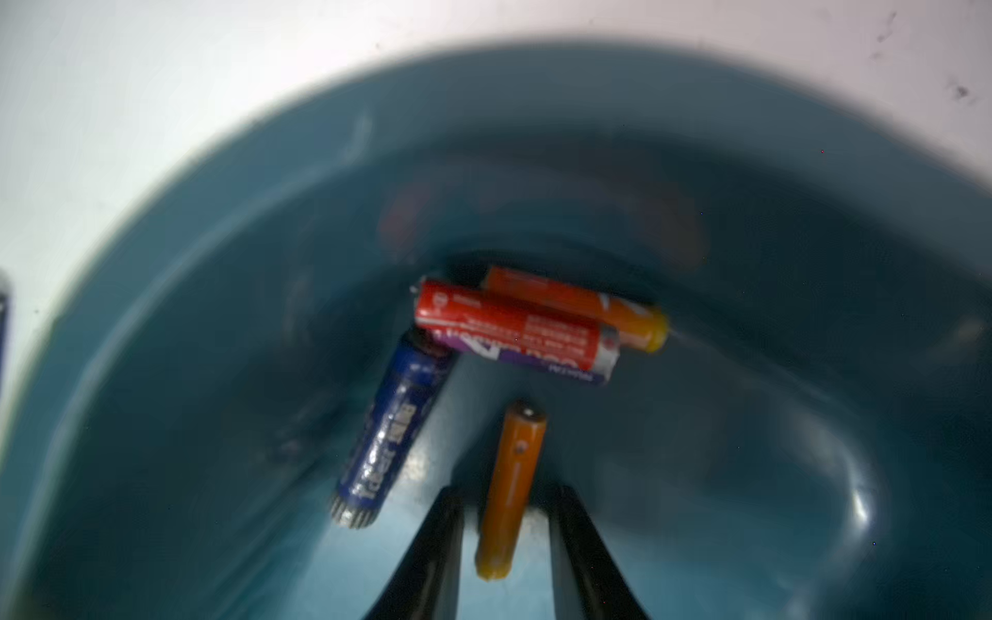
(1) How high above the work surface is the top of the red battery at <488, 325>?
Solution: ~1.7 centimetres.
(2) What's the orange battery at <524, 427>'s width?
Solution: ~1.0 centimetres.
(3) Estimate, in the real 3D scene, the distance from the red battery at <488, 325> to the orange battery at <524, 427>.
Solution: ~2.9 centimetres.
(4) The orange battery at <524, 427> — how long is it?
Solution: ~4.6 centimetres.
